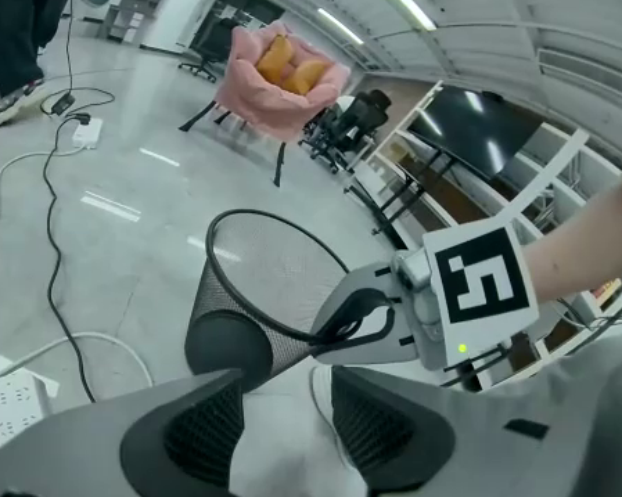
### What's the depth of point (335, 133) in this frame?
Around 94.0 inches

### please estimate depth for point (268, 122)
Around 38.7 inches

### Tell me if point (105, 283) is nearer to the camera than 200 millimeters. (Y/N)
N

